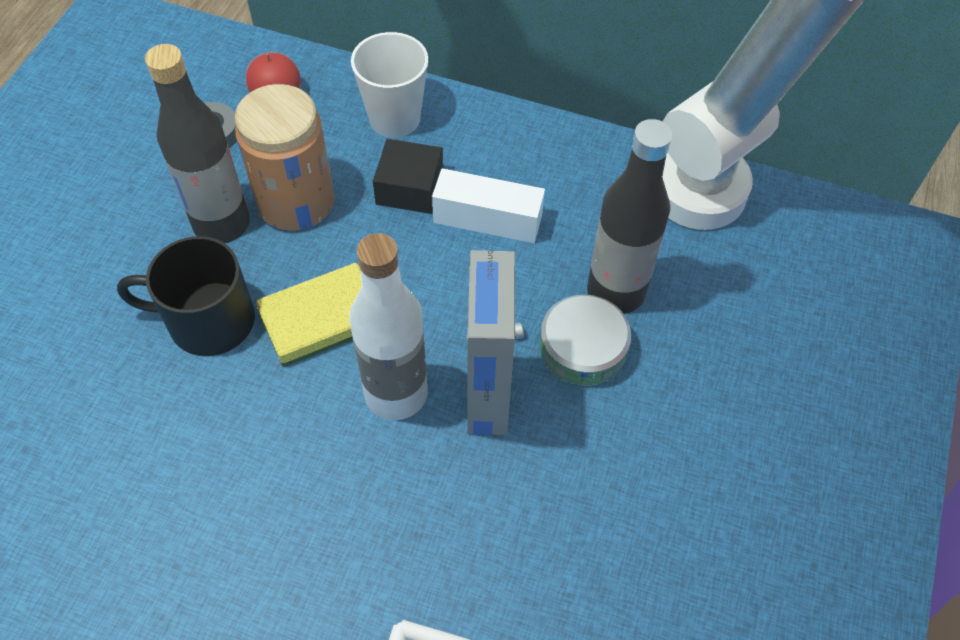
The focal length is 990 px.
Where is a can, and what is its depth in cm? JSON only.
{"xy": [584, 339], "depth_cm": 92.6}
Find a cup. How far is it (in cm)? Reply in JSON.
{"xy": [391, 68], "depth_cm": 109.0}
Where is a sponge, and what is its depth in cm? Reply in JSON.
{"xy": [311, 314], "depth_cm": 95.0}
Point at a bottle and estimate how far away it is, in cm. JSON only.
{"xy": [196, 151], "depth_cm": 90.2}
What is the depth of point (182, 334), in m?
0.921
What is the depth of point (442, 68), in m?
1.612
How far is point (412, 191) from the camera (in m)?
1.017
